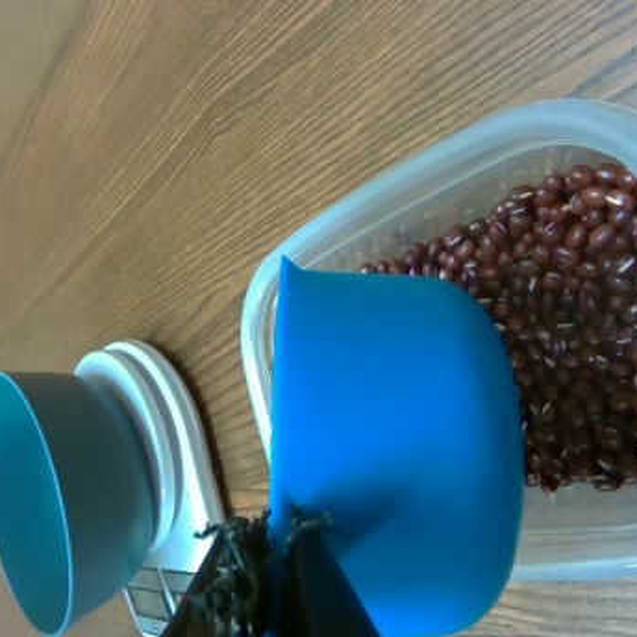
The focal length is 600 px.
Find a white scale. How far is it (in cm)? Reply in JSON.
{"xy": [128, 369], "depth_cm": 38.8}
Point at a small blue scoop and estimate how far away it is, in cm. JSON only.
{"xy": [395, 443], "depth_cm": 10.3}
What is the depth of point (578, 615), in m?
0.219
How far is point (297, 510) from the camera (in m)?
0.095
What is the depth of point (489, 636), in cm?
24.8
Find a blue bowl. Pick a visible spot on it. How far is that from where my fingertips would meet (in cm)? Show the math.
Where the fingertips would meet: pixel (284, 551), depth ≈ 9.5 cm
Blue bowl: pixel (62, 460), depth ≈ 32.2 cm
Ahead = object depth − fingertip depth = 32.2 − 9.5 = 22.7 cm
Right of the fingertips ≈ -12.0 cm
Down from the fingertips ≈ 3.5 cm
Straight-line distance = √(ahead² + right² + down²) = √(22.7² + (-12.0)² + 3.5²) = 25.9 cm
